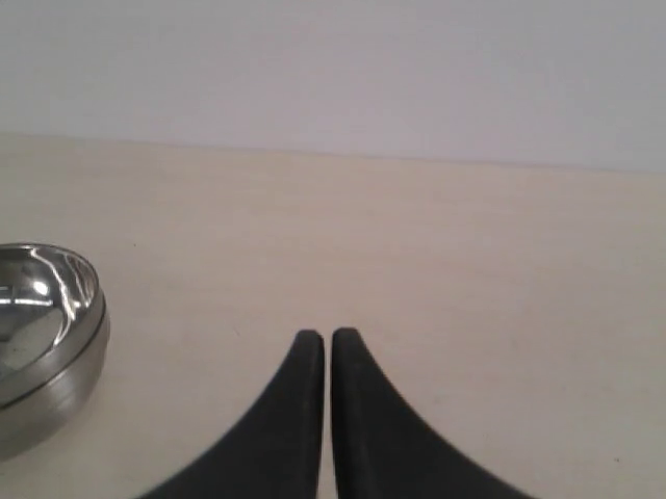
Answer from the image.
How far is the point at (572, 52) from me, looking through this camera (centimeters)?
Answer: The depth is 58.6 centimeters.
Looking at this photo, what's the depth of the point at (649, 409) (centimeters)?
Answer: The depth is 32.7 centimeters.
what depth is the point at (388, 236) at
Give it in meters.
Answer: 0.494 meters, roughly.
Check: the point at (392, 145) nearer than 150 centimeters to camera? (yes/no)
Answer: Yes.
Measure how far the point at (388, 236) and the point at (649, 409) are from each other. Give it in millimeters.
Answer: Around 246 millimeters, point to point.
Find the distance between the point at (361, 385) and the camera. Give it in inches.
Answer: 3.5 inches or so.
